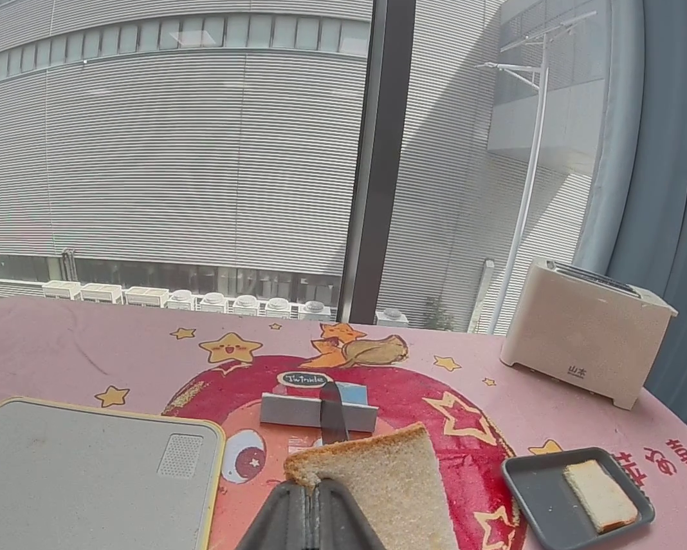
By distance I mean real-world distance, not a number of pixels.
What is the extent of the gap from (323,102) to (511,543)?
85.8 cm

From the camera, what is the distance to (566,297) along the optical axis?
43.9 cm

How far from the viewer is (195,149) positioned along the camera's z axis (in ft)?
2.550

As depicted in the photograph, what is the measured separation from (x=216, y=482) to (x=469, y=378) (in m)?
0.353

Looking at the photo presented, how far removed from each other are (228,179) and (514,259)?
0.802 meters

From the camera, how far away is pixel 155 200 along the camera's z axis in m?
0.805

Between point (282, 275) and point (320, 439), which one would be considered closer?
point (320, 439)

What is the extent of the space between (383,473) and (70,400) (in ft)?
1.162

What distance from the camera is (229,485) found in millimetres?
224

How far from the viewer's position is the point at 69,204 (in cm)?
77.9

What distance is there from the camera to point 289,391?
0.356m

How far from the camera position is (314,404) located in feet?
1.007

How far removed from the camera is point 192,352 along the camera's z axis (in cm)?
40.2

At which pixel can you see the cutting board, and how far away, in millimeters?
(62, 510), 153 millimeters

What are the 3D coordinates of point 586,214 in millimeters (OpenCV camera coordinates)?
(663, -176, 822)

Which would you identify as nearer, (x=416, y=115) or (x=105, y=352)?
(x=105, y=352)

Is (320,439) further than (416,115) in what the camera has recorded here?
No

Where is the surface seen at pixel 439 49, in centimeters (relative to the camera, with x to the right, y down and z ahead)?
(24.2, -55.1, 74.2)
